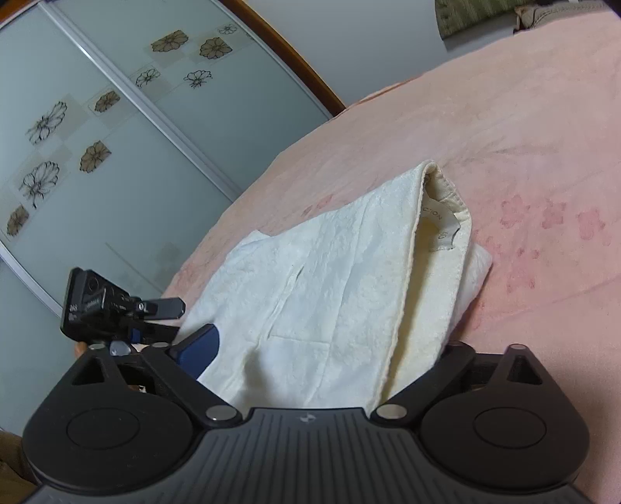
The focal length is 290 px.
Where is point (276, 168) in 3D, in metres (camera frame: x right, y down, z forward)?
(-0.085, -0.242, 0.730)

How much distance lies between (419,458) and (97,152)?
117.7 centimetres

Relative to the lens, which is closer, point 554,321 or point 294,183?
point 554,321

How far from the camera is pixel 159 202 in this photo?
95.0 cm

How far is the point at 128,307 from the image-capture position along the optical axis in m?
0.293

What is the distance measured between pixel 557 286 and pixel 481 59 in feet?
1.609

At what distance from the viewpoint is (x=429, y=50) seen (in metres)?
1.009

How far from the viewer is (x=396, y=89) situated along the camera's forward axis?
546 mm

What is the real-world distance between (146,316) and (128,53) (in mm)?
1255

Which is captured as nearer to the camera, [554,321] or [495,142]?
[554,321]

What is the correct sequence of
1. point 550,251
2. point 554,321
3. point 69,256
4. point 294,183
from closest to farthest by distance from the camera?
point 554,321 → point 550,251 → point 294,183 → point 69,256

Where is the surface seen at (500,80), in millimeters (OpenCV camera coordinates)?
(249, -236, 260)

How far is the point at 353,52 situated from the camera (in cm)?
120.6

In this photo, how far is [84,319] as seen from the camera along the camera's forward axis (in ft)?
0.870

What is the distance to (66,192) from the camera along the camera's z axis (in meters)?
0.730

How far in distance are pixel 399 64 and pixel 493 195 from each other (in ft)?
4.587

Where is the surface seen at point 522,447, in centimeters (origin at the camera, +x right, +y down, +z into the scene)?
(4.3, 3.7, 3.7)

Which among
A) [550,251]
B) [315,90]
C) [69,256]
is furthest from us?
[315,90]

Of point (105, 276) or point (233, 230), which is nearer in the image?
point (233, 230)

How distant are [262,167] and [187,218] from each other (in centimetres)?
43.9

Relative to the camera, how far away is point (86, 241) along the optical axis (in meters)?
0.778

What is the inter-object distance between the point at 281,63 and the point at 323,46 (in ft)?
0.866

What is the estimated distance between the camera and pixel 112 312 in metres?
0.278
